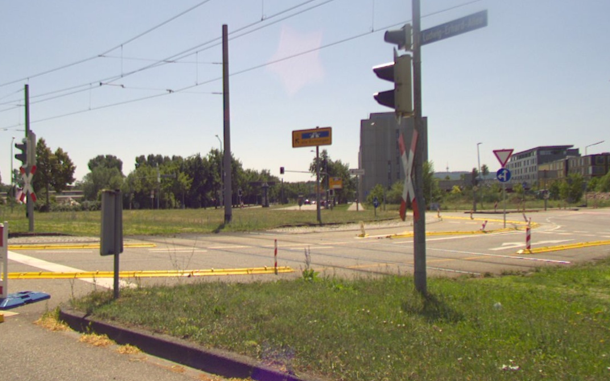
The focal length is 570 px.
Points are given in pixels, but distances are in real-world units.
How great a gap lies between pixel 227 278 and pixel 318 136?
53.0 feet

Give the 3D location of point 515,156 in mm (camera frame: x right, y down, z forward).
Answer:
(8352, -1314, 24439)

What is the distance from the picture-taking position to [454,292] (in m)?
7.52

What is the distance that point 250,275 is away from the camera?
9.57 m

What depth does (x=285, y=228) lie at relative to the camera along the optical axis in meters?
21.4

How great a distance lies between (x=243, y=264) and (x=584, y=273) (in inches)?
236

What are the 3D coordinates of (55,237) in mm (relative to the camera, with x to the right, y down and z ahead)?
(-7741, 1429, 16740)

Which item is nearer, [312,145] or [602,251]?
[602,251]

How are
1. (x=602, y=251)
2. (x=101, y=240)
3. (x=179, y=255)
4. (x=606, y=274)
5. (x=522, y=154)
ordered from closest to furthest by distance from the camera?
(x=606, y=274), (x=179, y=255), (x=602, y=251), (x=101, y=240), (x=522, y=154)

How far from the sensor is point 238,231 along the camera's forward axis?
20360 millimetres

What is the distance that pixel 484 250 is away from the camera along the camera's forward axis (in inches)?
589

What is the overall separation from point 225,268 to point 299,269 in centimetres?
139

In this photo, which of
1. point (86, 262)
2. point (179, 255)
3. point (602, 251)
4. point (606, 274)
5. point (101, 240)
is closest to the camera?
point (606, 274)

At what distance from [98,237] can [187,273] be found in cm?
889

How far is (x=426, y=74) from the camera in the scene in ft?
26.2

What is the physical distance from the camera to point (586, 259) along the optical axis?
1328cm

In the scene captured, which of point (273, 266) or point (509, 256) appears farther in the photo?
point (509, 256)

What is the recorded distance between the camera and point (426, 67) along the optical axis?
772 cm

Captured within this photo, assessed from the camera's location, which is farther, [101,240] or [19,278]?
[101,240]

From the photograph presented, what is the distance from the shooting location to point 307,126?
82.2 feet

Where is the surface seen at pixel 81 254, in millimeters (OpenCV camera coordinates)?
(-5236, 1467, 12680)

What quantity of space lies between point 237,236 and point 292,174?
62103 mm

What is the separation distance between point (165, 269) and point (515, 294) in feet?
19.3
